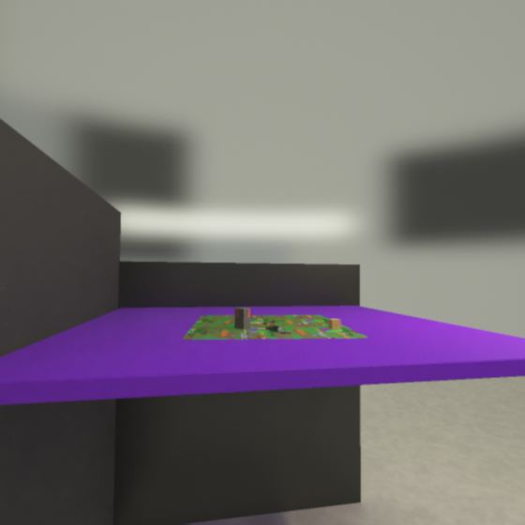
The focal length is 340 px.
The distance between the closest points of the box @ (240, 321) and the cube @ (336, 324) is 20.6 cm.
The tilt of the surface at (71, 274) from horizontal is 90 degrees.
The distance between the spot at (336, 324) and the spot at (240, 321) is 24.5 cm.
